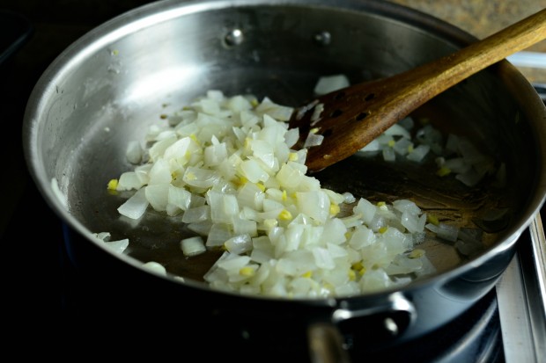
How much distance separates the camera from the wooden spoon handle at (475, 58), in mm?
563 millimeters

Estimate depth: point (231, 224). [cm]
53.1 centimeters

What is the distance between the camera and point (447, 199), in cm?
56.8 centimeters

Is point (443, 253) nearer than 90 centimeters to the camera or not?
yep

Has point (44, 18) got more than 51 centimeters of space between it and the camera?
yep

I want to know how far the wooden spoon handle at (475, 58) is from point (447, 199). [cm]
8.0 centimeters

